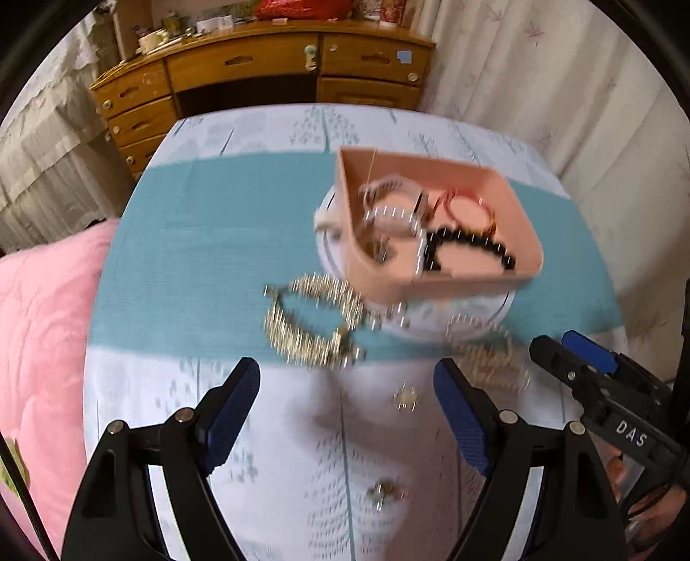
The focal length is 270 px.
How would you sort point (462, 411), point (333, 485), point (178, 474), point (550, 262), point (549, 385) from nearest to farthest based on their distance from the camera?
point (178, 474) < point (462, 411) < point (333, 485) < point (549, 385) < point (550, 262)

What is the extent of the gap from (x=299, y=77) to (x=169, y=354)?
873 mm

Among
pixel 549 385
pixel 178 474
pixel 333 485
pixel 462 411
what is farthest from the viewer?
pixel 549 385

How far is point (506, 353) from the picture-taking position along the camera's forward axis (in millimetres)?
195

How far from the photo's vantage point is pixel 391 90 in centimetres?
68.4

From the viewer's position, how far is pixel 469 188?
256 mm

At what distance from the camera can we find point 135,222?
0.705ft

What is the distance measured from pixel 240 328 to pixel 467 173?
0.260 metres

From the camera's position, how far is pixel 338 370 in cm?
18.0

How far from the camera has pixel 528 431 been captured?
60 mm

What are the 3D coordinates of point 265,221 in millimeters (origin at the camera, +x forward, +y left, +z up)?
(226, 71, 64)

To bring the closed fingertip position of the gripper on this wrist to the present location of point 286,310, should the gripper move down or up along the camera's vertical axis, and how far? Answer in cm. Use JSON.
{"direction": "up", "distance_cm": 2.1}

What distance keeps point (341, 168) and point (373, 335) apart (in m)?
0.131

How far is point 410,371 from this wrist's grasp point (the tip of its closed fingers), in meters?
0.076

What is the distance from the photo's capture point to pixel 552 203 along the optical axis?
0.299m

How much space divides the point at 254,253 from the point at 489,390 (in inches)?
8.81

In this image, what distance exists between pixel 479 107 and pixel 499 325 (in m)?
0.558

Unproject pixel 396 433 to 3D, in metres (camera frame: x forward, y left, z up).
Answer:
(0.164, -0.037, -0.098)

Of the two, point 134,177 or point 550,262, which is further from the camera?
point 134,177

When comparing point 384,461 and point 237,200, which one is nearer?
point 384,461

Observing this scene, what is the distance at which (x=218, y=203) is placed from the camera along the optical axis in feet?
0.759

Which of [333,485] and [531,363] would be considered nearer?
[333,485]

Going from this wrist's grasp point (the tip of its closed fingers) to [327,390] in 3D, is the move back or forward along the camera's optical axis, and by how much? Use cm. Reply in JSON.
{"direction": "forward", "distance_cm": 4.3}

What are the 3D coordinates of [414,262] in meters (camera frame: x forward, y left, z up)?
(0.219, -0.060, 0.026)

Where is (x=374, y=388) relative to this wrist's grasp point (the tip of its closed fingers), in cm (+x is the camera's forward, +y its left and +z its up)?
(4.6, -2.2, -3.2)

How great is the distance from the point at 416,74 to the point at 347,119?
0.607m

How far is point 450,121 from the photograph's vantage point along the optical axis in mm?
350
